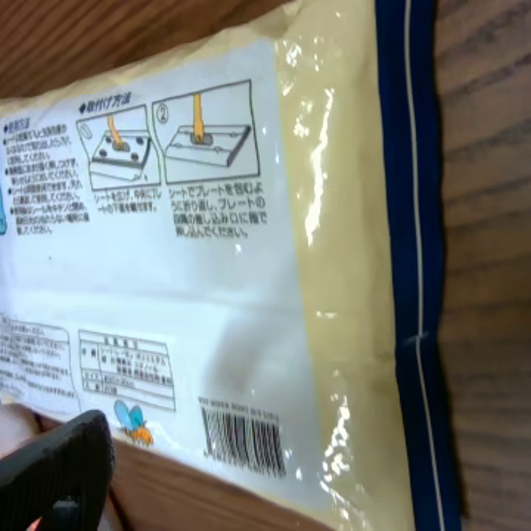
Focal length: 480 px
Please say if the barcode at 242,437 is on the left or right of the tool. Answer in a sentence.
The barcode at 242,437 lies to the gripper's left.
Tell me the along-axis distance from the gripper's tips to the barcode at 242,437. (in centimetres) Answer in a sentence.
Projected onto the approach axis, the distance from the fingertips to the barcode at 242,437 comes to 1.9 centimetres.
